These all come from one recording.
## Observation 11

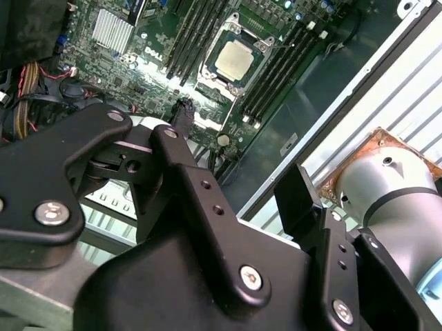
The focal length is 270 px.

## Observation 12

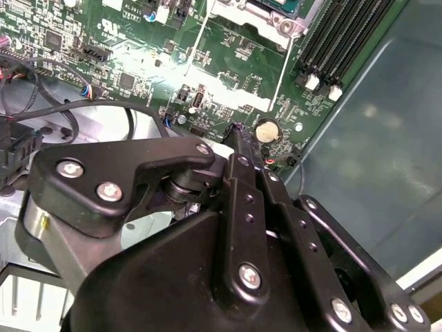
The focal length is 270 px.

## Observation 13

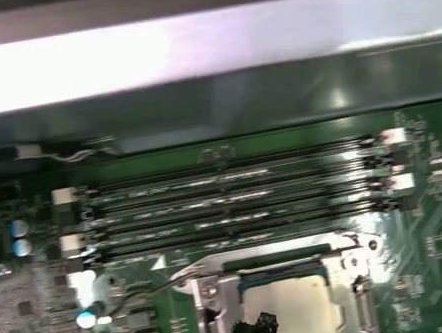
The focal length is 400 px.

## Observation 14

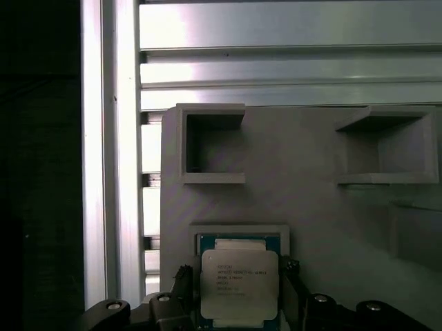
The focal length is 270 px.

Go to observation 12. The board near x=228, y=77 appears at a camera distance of twenty-two centimetres.
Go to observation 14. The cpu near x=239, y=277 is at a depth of fifteen centimetres.
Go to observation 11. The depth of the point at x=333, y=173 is forty-nine centimetres.
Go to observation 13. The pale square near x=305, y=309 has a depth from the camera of eighteen centimetres.
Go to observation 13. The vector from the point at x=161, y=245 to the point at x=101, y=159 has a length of five centimetres.
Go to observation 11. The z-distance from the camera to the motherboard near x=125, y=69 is thirty-nine centimetres.
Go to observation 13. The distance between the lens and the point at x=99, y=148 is seventeen centimetres.
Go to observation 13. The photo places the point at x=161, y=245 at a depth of nineteen centimetres.
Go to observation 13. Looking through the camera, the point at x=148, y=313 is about eighteen centimetres away.
